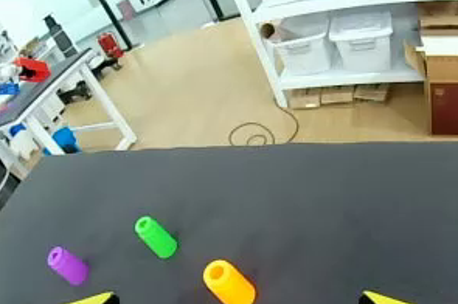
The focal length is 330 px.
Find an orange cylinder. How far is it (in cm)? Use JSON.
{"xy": [232, 287], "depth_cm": 29.1}
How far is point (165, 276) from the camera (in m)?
0.372
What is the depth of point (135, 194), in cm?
50.6
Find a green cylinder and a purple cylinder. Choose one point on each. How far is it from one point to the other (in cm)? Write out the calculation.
Green cylinder: at (149, 228), depth ~ 36.9 cm
Purple cylinder: at (73, 270), depth ~ 40.2 cm
Difference across the image ~ 14.7 cm
Depth difference = 40.2 - 36.9 = 3.3 cm
Straight-line distance = sqrt(difference across the image**2 + depth difference**2) = sqrt(14.7**2 + 3.3**2) = 15.1 cm
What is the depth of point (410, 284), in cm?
26.1
